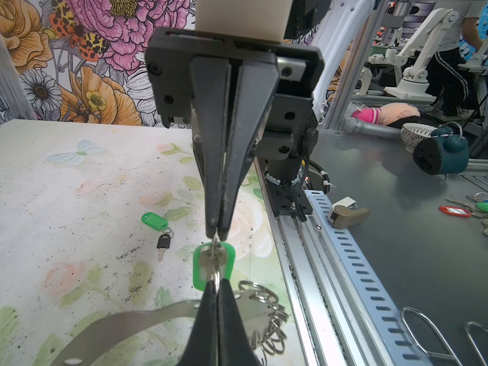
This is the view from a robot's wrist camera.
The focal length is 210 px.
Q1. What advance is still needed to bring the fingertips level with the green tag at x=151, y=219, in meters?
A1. approximately 0.211 m

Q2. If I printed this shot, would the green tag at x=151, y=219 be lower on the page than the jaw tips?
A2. no

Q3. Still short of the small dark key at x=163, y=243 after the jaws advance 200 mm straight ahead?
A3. no

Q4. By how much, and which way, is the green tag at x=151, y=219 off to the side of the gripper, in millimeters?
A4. left: 112 mm

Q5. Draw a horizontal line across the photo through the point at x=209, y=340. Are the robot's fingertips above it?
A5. yes

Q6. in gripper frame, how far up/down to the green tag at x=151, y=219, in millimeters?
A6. down: 123 mm

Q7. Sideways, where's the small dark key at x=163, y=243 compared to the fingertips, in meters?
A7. left: 0.083 m

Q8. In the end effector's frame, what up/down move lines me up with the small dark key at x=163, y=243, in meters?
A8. down: 0.131 m

